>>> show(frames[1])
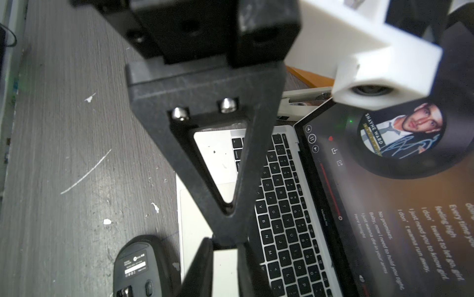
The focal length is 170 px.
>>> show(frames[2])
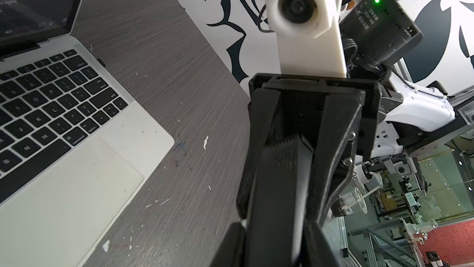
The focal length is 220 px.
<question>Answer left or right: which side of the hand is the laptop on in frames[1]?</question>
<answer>Right.</answer>
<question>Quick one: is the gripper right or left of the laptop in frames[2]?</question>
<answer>Right.</answer>
